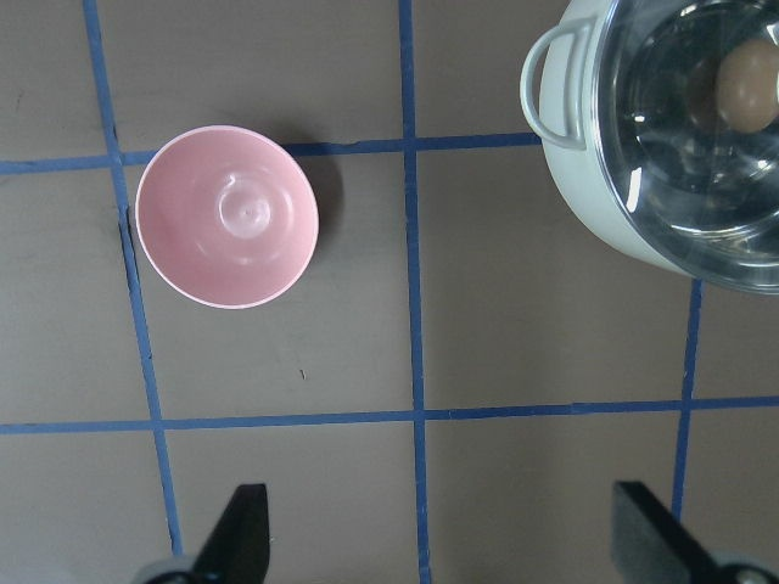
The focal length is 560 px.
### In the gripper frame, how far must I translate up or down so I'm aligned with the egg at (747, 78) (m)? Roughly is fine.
0.17 m up.

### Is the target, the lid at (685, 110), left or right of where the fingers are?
Right.

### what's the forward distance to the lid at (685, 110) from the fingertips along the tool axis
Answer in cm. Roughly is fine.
About 25 cm.

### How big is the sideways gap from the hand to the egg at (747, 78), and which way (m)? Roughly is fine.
0.22 m to the right.

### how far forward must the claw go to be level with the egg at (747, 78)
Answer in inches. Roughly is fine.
About 9 in.

